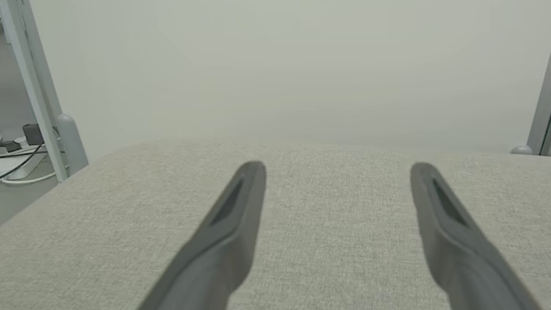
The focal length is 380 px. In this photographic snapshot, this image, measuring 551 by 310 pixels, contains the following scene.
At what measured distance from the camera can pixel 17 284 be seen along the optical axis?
0.30 metres

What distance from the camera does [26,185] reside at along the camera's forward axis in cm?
118.6

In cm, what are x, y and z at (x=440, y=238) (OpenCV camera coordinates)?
(3.3, 1.7, 7.3)

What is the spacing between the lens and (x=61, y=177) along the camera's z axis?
1.08m

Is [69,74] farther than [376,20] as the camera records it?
Yes

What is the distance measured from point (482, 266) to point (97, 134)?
3.184ft

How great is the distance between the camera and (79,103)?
90.5 centimetres

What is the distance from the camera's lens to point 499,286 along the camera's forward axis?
0.06 metres

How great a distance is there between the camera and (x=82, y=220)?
0.37m

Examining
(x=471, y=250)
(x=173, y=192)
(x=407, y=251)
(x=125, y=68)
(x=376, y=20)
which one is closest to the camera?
(x=471, y=250)

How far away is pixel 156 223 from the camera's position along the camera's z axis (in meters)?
0.34

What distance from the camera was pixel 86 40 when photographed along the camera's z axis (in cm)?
81.9

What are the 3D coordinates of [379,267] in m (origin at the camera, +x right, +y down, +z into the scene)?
(0.072, 0.078, 0.260)

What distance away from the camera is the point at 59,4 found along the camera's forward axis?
0.80 metres

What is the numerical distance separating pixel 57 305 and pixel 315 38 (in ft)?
1.81

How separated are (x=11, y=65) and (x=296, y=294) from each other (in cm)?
254.1

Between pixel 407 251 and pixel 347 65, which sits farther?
pixel 347 65

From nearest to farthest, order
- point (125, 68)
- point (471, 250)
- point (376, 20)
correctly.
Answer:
point (471, 250) → point (376, 20) → point (125, 68)

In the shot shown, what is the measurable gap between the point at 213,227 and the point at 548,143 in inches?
30.95

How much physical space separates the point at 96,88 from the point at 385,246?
0.77 metres

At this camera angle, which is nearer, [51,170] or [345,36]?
[345,36]

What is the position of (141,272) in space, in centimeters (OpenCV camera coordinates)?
(-9.2, 8.2, 29.2)

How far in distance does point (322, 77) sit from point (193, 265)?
668mm
